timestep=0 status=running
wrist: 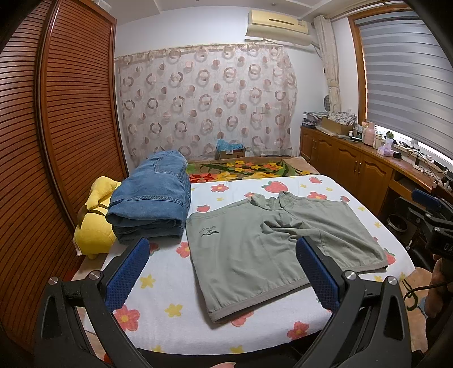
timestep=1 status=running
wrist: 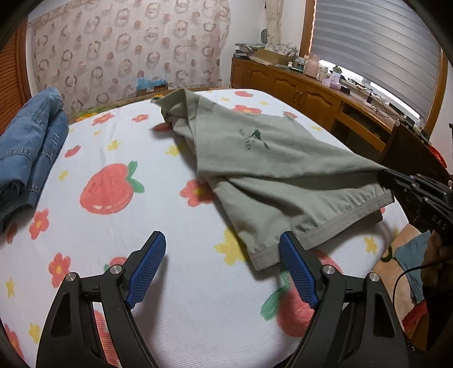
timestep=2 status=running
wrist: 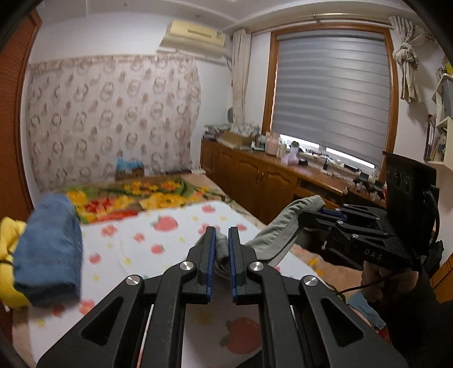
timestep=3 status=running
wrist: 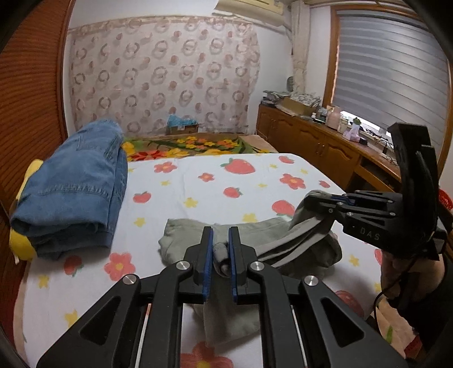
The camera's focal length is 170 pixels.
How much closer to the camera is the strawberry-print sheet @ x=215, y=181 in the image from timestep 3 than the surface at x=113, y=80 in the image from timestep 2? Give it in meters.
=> 1.009
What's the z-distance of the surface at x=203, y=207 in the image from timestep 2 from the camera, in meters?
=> 0.607
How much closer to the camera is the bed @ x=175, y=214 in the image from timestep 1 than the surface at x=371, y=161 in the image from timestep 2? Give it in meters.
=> 0.983
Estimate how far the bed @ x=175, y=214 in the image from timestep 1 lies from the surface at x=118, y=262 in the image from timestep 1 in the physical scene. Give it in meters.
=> 0.066
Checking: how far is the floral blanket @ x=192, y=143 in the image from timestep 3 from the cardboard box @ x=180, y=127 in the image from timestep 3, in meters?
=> 0.639
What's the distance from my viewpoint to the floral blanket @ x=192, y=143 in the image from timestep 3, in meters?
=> 1.169
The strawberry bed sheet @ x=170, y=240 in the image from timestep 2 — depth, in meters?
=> 0.431
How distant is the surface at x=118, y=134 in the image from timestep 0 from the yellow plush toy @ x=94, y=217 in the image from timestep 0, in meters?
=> 0.815
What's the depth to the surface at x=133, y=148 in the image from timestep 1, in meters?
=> 0.214
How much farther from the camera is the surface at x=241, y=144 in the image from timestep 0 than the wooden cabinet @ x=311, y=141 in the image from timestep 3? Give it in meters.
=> 0.646
